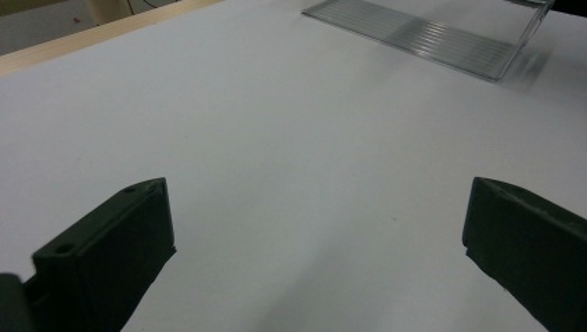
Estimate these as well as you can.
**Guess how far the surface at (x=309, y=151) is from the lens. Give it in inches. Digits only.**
9.0

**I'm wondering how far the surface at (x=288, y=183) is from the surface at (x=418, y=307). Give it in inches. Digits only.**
4.2

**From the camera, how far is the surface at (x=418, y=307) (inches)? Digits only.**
6.2

